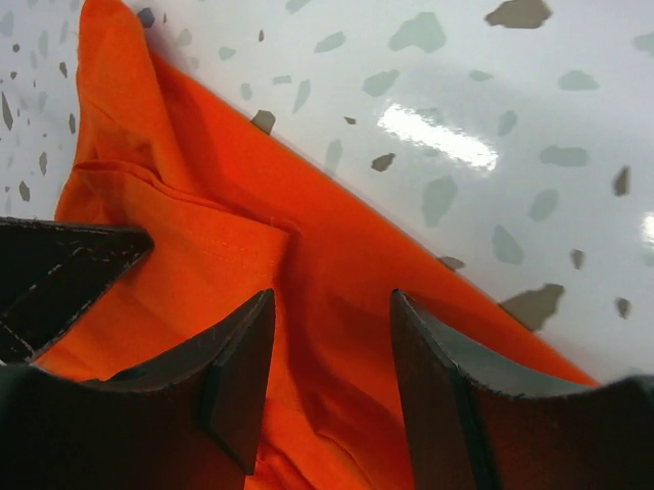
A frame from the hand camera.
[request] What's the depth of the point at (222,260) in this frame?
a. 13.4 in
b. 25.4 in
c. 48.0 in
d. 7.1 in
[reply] d
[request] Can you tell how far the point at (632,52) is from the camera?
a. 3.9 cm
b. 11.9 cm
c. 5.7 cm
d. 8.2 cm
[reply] b
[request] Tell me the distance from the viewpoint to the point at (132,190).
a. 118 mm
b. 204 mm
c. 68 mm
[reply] b
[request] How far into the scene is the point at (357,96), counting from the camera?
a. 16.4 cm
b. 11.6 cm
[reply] a
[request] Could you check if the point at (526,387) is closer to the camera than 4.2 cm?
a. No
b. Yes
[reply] a
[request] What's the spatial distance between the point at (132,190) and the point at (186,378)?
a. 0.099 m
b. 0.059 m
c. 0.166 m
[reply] c
